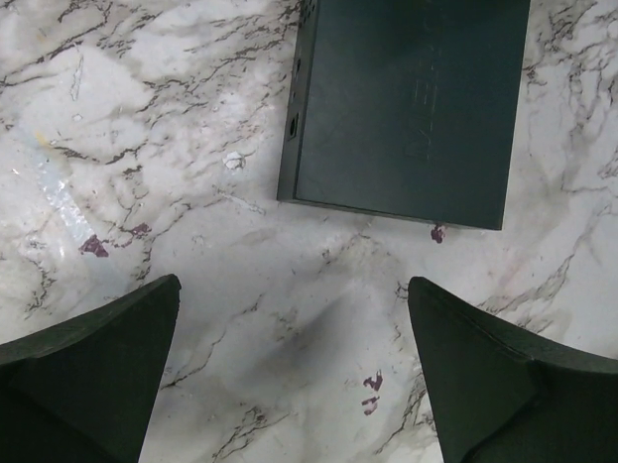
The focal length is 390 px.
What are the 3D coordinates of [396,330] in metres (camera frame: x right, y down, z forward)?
(0.042, 0.048, 0.188)

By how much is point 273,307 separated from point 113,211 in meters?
0.07

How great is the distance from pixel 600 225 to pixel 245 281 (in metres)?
0.22

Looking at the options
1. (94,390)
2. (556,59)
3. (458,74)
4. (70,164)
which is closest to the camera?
(94,390)

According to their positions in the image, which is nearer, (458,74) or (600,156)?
(458,74)

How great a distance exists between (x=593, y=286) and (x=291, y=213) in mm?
197

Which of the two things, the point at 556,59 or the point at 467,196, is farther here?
the point at 556,59

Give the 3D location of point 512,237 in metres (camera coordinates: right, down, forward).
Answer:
(0.111, 0.003, 0.210)

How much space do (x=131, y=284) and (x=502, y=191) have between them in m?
0.16

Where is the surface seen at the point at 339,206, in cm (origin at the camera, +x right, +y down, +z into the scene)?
(1.2, -1.0, 15.3)

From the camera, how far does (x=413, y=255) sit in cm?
19.0

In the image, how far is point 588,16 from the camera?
0.22 meters

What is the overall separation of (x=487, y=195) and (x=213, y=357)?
0.14 meters

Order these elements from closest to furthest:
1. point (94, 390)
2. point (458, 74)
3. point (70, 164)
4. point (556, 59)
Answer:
point (94, 390)
point (70, 164)
point (458, 74)
point (556, 59)

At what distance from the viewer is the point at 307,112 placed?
0.14 meters

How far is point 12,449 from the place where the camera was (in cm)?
6.8

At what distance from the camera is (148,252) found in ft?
0.49

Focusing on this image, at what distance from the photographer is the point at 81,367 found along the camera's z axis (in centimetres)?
8.6

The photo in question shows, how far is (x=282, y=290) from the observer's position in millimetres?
168

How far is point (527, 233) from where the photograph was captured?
0.702 ft

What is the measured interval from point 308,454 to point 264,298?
77 mm

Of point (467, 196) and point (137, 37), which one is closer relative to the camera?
point (137, 37)

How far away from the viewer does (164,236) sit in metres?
0.15
